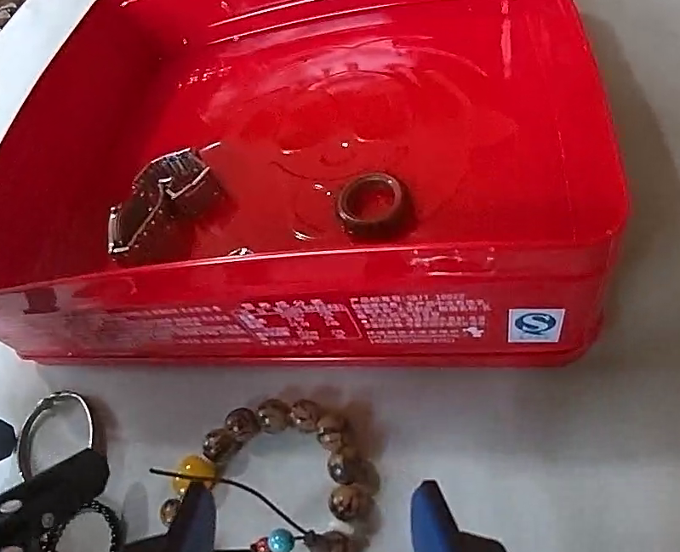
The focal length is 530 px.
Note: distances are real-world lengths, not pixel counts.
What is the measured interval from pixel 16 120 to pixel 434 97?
20.6 centimetres

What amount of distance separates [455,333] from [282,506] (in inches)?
3.09

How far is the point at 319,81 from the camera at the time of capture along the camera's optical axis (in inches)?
10.35

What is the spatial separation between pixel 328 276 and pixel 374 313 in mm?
20

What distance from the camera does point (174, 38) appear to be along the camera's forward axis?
0.313 meters

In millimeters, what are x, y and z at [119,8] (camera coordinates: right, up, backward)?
(-137, 181, -286)

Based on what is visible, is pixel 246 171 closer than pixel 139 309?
No

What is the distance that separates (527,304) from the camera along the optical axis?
0.124m

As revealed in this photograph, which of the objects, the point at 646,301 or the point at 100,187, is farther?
the point at 100,187

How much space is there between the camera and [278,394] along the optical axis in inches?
6.98

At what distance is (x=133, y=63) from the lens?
0.306m

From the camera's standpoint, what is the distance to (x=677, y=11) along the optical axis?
23.6 cm

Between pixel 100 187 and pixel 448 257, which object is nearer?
pixel 448 257

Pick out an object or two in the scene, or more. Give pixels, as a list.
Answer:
- brown bead bracelet [288,509]

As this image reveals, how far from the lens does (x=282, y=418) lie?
0.547 ft

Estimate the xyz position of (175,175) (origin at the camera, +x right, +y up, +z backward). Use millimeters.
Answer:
(-75, 49, -233)

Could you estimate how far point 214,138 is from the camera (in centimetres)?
26.3
